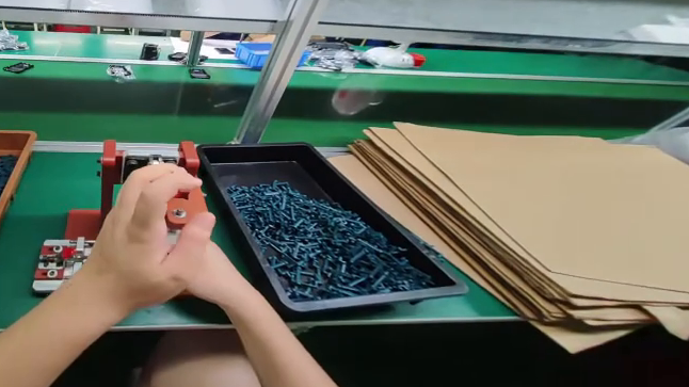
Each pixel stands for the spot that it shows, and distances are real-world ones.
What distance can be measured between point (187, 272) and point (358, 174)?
0.670m

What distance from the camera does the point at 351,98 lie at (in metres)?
1.828

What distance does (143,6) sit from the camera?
1.353 feet

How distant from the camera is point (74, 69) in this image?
851 millimetres

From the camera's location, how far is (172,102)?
123.2 centimetres

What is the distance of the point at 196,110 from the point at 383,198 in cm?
89.7

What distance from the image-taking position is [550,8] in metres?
0.893

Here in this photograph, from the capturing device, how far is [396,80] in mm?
1766

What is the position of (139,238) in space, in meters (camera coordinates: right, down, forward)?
(-0.124, 0.050, 0.219)

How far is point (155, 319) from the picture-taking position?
434 mm

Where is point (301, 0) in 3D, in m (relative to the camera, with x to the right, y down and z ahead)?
(-0.028, -0.367, 0.487)

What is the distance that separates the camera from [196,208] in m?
0.413

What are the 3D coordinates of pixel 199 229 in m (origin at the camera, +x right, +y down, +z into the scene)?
(-0.092, 0.042, 0.252)

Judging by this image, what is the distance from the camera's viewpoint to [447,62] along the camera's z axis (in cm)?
197.0
